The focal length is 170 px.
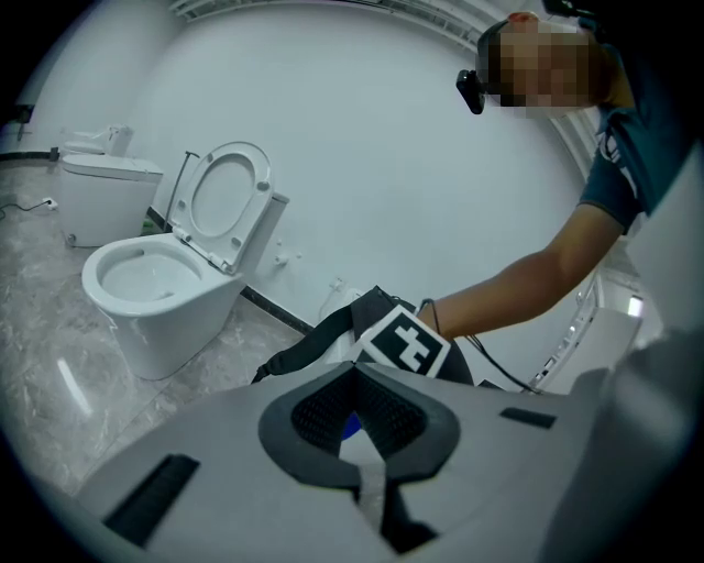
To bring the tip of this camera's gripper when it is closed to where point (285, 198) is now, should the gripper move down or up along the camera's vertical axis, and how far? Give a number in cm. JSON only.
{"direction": "up", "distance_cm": 35.7}

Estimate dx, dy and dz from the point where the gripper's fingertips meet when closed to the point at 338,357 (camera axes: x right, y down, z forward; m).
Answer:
(-0.038, 0.141, 0.288)

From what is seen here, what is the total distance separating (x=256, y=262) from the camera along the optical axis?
2.111 feet

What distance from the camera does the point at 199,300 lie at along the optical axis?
397mm

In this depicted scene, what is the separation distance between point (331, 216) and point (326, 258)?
0.810ft

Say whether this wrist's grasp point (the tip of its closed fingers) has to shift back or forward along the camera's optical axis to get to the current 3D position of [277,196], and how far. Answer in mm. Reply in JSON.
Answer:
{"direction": "forward", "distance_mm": 385}

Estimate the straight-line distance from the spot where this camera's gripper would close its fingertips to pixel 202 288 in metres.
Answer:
0.532

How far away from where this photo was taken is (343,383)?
0.301ft

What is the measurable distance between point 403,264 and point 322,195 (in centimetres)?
60.5

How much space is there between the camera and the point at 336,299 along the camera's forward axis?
3.324ft

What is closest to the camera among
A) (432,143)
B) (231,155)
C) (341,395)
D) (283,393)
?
(283,393)

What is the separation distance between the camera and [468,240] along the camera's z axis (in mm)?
871

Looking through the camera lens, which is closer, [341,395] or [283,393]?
[283,393]

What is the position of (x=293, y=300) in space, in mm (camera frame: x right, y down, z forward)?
(-367, 124, 1032)

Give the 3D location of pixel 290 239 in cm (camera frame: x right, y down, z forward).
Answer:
(-34.9, -25.1, 93.1)

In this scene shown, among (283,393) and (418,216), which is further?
(418,216)

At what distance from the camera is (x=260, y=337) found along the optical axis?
0.855 m

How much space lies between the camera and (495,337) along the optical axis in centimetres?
104.1

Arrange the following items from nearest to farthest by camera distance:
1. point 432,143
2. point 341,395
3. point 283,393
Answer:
point 283,393 < point 341,395 < point 432,143

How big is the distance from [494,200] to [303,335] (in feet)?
5.061

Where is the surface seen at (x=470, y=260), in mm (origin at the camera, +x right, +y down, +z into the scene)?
(751, -135, 902)

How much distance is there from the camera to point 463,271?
92.4 centimetres

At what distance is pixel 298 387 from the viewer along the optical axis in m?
0.072

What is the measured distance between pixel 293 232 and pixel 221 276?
1.705 feet

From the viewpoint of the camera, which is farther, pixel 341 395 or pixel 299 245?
pixel 299 245

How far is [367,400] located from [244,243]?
562 mm

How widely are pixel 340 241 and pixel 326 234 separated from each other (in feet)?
0.295
